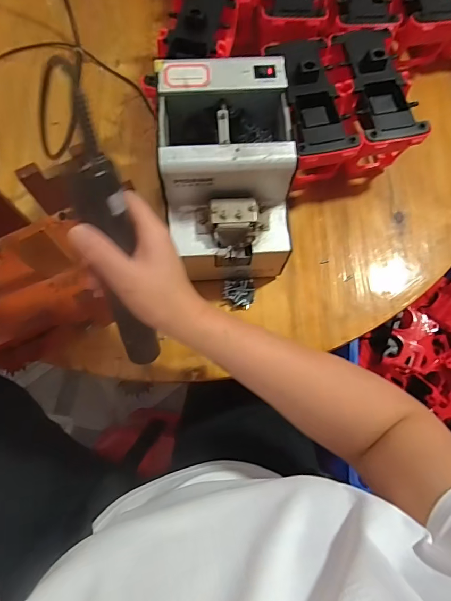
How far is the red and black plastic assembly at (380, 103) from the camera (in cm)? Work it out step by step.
Opposite edges: (358, 30), (374, 175)
Actual size ≈ 17.7 cm
Apparent size = sqrt((374 - 358)^2 + (175 - 30)^2) = 146 px
Focal length ≈ 390 px
Distance from the camera = focal length * actual size / apparent size = 390 * 17.7 / 146 = 47.3 cm
